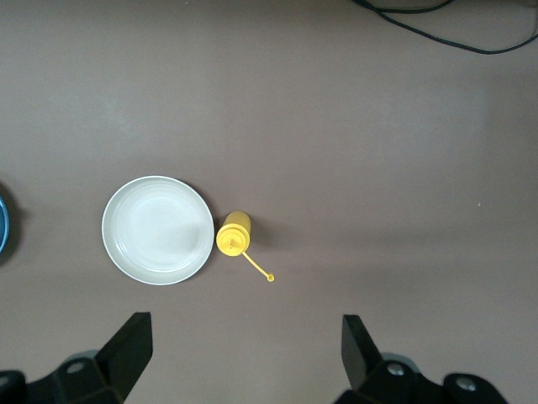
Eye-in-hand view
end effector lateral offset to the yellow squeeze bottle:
left 38 mm
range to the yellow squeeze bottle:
457 mm
